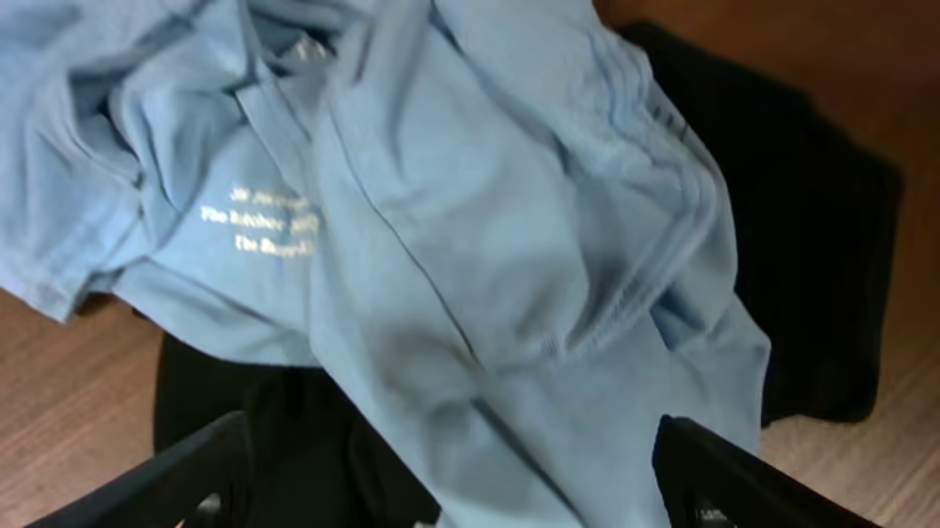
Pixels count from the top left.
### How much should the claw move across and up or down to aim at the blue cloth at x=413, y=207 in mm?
left by 15, up by 28

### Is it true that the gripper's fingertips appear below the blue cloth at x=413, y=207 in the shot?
yes

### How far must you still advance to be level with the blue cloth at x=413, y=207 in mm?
61

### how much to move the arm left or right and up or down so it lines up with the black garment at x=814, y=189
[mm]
right by 155, up by 13

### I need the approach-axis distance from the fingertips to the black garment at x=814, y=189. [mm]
134

